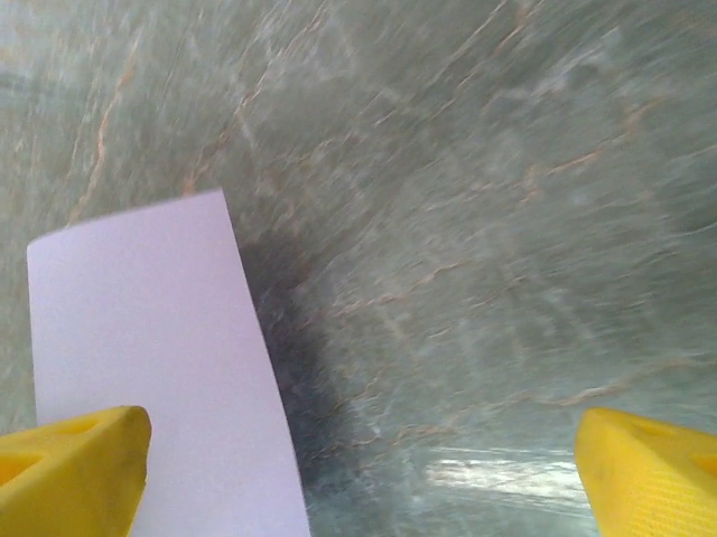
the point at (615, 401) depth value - 5.1 inches
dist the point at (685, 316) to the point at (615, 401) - 1.3 inches
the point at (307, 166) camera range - 7.7 inches
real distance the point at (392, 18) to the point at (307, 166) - 2.7 inches
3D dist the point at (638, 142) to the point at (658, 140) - 0.2 inches
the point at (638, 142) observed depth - 4.7 inches
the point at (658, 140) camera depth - 4.6 inches
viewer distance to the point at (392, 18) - 6.4 inches
